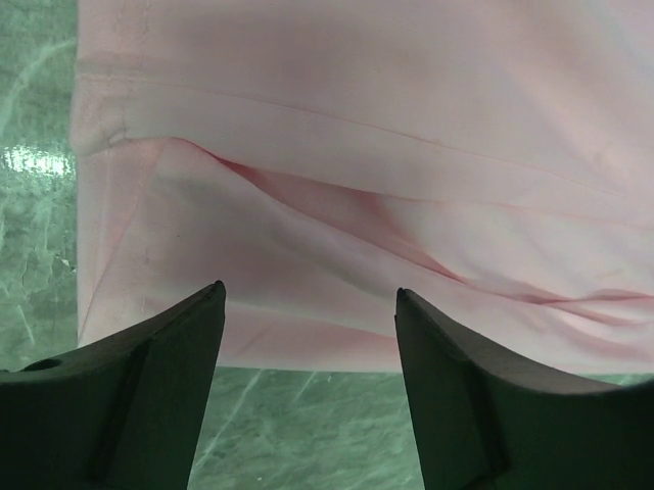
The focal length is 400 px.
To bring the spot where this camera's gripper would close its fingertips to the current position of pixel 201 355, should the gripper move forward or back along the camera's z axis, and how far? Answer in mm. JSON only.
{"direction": "back", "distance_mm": 28}

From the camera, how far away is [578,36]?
0.562ft

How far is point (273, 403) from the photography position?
0.23 metres

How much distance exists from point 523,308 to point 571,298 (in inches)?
1.55

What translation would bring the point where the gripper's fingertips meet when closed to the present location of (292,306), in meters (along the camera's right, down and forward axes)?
(-0.010, 0.011, 0.046)

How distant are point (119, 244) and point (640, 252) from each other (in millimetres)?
296

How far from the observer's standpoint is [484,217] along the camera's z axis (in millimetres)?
204

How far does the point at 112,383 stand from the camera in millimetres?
72

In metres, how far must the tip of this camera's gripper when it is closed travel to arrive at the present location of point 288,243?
0.04

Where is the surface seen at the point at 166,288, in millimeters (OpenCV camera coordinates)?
(-69, 18, 174)

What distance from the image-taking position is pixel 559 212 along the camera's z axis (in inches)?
8.49

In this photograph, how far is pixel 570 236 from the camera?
0.740 feet

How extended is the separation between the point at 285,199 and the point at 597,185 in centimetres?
16.9

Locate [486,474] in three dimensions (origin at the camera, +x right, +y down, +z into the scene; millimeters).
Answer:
(28, 40, 70)

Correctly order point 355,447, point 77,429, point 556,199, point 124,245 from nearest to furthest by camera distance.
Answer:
point 77,429 → point 124,245 → point 556,199 → point 355,447

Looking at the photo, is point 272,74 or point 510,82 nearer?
point 272,74

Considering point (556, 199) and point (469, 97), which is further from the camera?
point (556, 199)

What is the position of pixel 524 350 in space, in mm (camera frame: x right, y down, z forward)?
(127, 66, 254)

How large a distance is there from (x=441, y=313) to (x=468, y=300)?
12.3 cm

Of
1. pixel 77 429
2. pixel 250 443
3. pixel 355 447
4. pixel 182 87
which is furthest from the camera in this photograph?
pixel 355 447

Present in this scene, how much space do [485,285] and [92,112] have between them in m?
0.20

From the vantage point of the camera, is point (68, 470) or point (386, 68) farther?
point (386, 68)

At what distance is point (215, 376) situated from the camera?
0.20 meters

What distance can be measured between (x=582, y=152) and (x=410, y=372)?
157mm

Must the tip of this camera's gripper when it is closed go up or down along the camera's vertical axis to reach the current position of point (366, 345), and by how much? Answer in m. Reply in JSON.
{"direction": "down", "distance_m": 0.037}

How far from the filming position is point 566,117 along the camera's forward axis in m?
0.19

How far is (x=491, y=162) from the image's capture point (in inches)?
7.47
